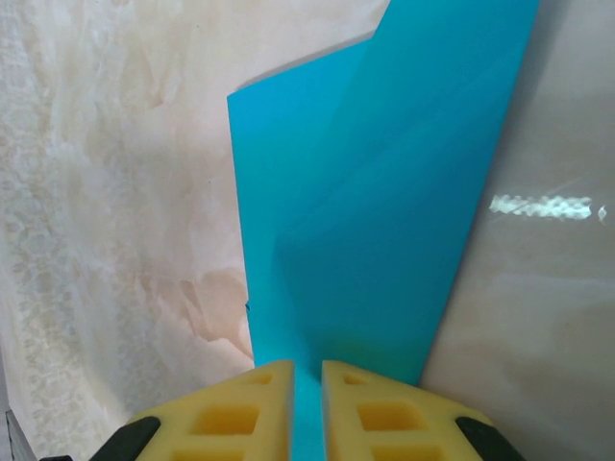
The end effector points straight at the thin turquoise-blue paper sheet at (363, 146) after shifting 0.011m right and 0.055m up.
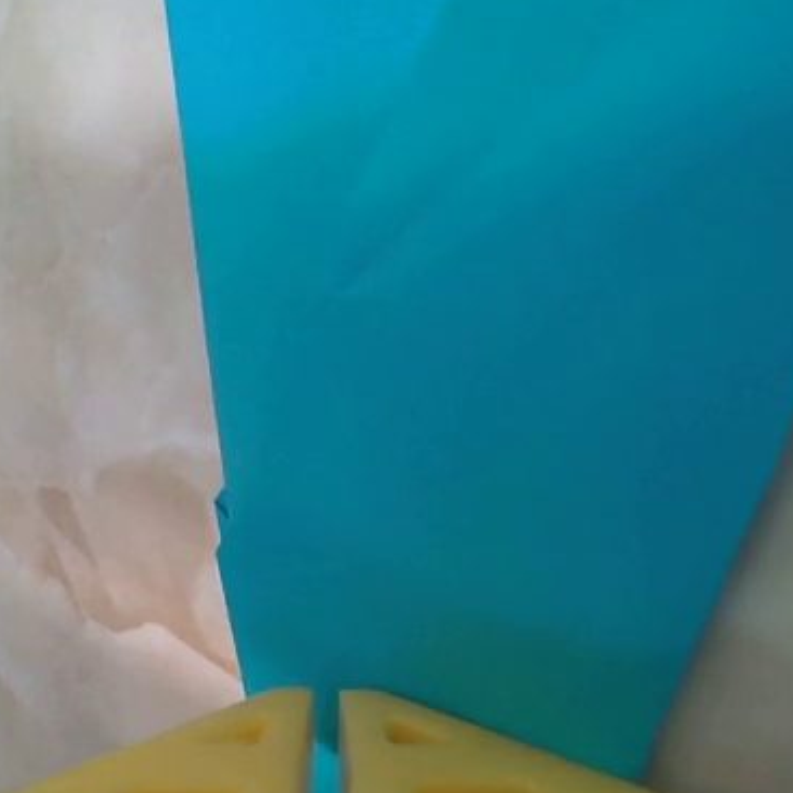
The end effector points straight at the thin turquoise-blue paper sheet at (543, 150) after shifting 0.017m right and 0.061m up.
